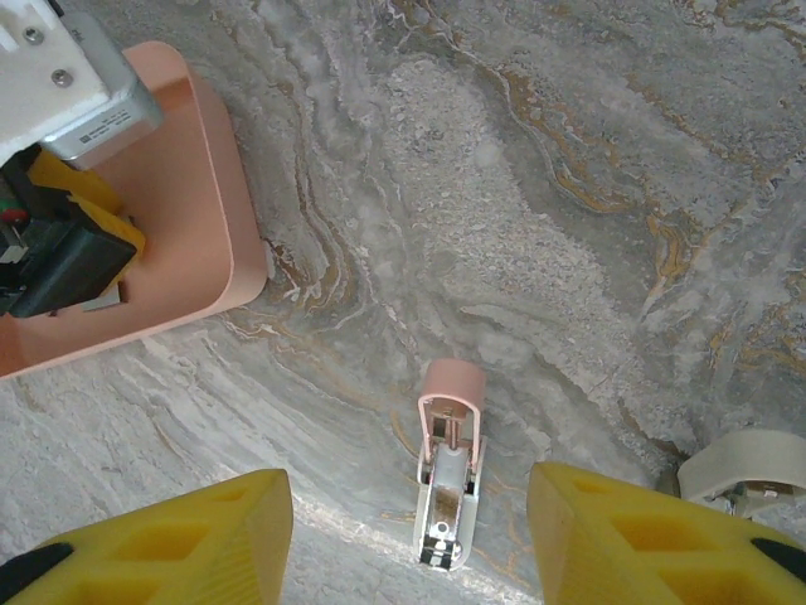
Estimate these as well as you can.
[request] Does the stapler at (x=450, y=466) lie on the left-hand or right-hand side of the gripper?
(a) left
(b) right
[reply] b
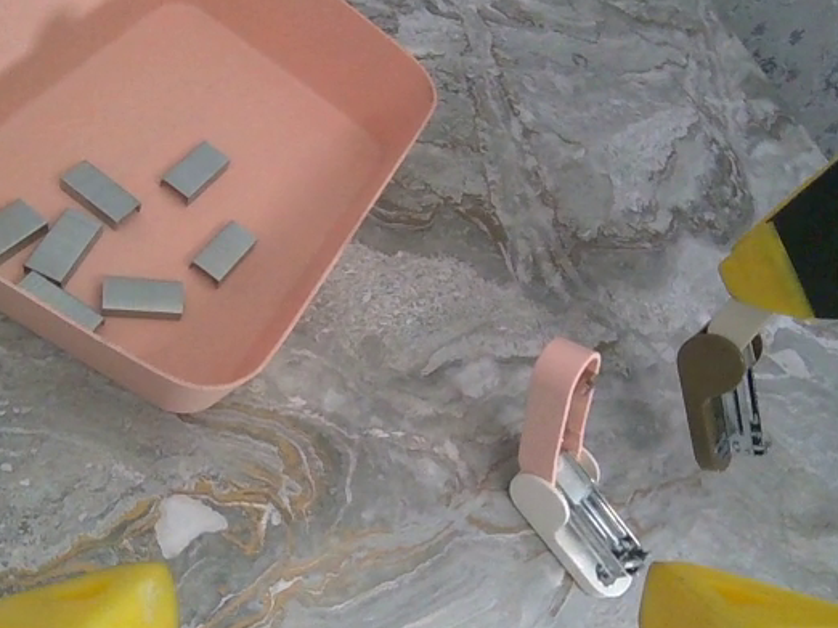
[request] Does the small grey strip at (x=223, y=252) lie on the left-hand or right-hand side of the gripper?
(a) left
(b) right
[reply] a
